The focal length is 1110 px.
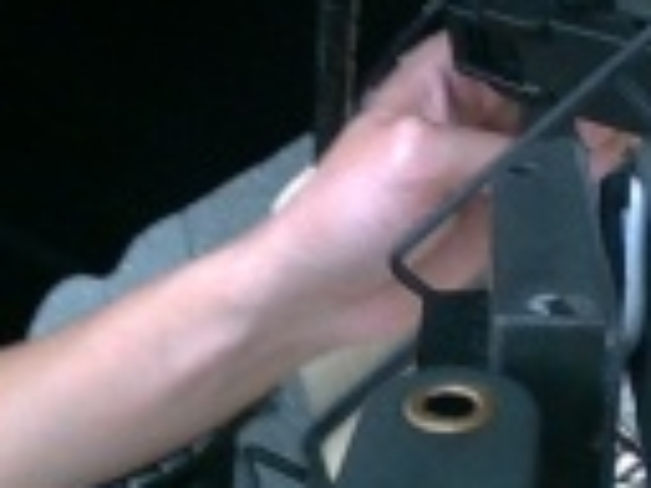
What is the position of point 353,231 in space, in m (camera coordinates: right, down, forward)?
(0.009, -0.004, 0.316)

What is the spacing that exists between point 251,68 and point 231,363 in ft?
3.120

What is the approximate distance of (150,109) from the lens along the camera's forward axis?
51.19 inches

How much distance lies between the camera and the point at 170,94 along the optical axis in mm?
1288

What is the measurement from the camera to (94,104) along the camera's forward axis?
127.3 cm

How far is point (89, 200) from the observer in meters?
1.389

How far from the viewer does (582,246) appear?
0.087 meters

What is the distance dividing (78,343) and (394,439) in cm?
32.4

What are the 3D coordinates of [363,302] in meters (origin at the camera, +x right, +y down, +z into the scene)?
(0.013, 0.017, 0.341)

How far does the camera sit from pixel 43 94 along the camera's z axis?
4.096 feet

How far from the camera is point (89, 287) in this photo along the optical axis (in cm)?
149.7

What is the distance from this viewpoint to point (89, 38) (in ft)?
3.943

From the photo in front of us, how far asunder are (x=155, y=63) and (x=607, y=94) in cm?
101.7

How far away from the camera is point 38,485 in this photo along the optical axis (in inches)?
15.26

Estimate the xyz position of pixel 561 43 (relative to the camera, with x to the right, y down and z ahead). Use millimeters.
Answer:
(61, -52, 279)
